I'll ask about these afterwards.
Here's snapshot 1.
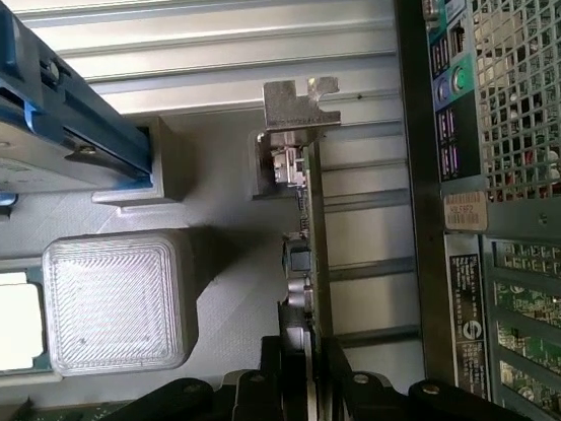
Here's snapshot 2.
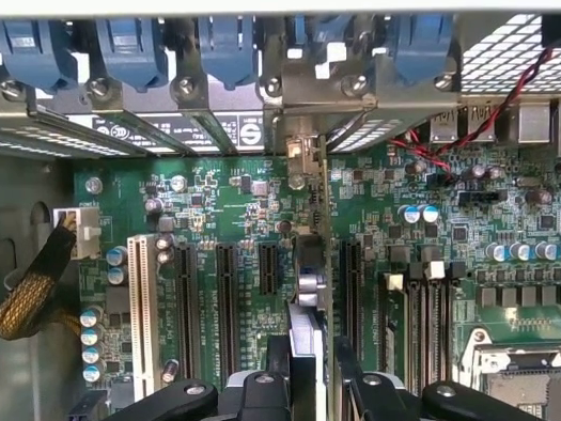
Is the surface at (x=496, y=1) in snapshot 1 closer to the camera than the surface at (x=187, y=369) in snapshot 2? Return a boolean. True
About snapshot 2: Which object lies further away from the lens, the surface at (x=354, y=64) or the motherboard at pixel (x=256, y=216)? The motherboard at pixel (x=256, y=216).
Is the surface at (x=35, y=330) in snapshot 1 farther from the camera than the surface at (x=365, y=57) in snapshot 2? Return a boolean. True
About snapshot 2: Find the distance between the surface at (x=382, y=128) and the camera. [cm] Roughly 13.1 cm.
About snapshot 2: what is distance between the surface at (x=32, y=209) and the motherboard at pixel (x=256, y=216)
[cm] Roughly 10.1 cm.
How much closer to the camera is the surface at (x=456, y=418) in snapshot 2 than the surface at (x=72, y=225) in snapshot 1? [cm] 11.9 cm.
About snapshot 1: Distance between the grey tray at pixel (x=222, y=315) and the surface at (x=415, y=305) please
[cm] Roughly 11.0 cm.
